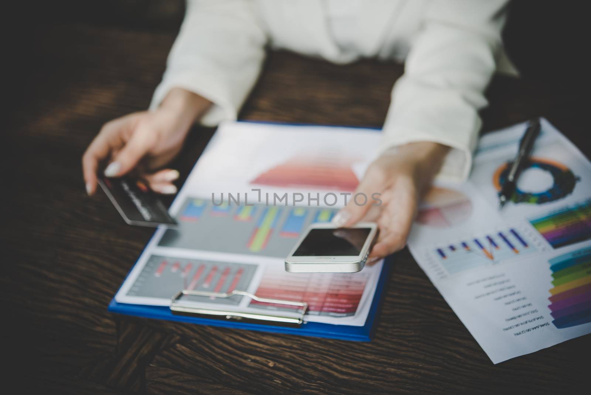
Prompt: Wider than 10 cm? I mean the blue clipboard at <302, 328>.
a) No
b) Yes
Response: b

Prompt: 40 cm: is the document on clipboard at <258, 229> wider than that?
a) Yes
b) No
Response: b

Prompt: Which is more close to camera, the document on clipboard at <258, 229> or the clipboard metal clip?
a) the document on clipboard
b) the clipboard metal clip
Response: b

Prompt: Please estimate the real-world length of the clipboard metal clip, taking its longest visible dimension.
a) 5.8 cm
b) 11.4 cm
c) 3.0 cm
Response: b

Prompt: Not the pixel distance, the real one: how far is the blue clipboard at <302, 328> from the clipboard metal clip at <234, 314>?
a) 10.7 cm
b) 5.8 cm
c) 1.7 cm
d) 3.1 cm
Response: b

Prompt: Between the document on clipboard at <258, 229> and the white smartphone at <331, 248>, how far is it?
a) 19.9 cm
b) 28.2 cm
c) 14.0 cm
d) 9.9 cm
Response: d

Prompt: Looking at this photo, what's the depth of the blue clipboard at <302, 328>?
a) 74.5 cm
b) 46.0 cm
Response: b

